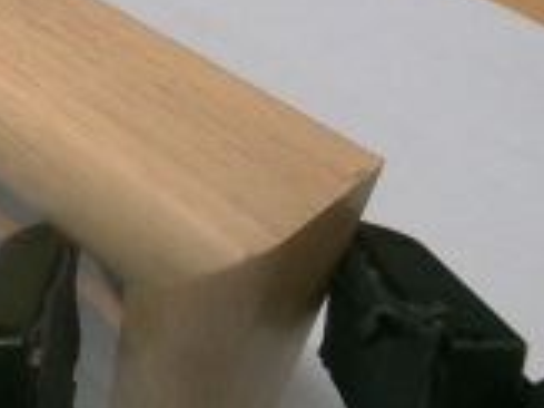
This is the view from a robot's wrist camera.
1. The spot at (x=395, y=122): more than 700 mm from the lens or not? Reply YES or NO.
NO
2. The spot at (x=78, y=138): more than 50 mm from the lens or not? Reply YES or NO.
YES
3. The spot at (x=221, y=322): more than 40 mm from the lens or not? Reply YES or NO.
YES
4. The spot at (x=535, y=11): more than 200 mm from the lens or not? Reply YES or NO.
YES
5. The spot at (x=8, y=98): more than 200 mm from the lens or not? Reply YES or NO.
NO
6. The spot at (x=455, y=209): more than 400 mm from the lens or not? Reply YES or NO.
NO
